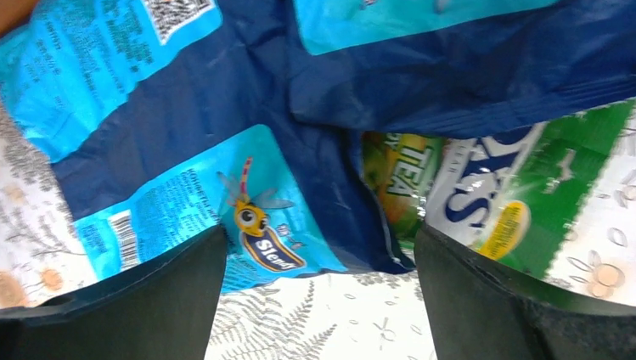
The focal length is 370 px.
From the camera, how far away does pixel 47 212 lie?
0.256m

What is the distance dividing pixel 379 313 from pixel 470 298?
0.111 meters

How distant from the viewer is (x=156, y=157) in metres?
0.155

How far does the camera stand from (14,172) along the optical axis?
0.257 m

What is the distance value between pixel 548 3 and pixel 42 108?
0.217 m

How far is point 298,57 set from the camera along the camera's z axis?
12.5cm

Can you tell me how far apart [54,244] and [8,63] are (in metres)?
0.131

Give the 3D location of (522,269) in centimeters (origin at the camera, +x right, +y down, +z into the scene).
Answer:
(8.2, 3.6, 14.3)

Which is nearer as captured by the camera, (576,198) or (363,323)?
(576,198)

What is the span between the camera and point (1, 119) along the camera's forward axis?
249mm

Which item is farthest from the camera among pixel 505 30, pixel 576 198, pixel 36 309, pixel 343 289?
pixel 343 289

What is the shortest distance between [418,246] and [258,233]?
0.205 feet

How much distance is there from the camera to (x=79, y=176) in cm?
19.4

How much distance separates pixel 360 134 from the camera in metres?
0.136

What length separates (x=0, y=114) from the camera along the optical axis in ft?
0.815

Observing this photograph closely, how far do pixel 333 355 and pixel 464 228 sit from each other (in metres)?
0.114

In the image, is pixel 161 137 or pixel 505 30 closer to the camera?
pixel 505 30

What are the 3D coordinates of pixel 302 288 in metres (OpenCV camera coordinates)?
(-0.009, 0.061, 0.205)

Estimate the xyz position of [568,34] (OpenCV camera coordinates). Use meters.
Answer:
(0.070, -0.040, 0.101)

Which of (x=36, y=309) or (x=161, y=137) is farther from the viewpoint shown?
(x=161, y=137)

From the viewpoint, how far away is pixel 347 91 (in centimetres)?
12.1

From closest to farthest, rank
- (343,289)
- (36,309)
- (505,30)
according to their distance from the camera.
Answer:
(36,309)
(505,30)
(343,289)

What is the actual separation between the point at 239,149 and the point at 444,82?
0.244 feet
